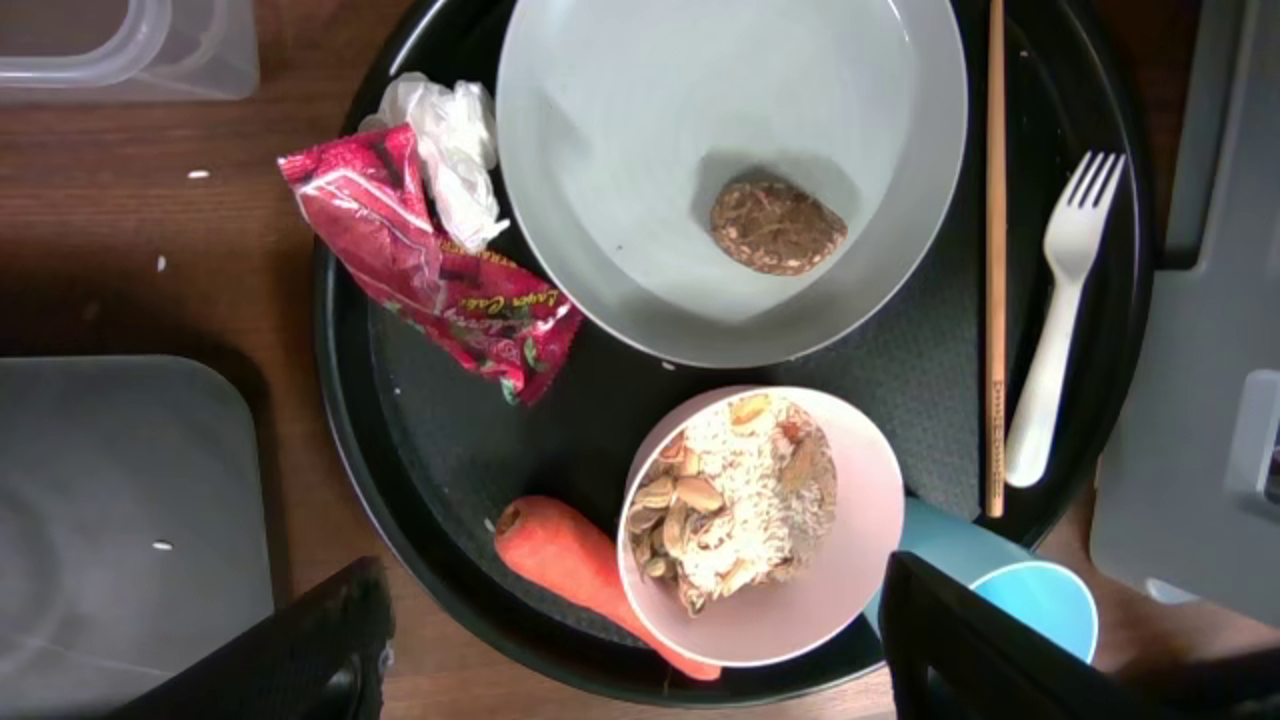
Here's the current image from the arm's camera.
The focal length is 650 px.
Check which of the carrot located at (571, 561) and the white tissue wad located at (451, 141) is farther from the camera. carrot
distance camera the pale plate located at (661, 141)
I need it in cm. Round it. 26
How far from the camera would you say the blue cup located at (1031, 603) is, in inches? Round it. 11
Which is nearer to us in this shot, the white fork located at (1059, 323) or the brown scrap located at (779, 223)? brown scrap
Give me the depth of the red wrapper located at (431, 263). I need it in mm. 237
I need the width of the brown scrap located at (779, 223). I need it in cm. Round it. 5
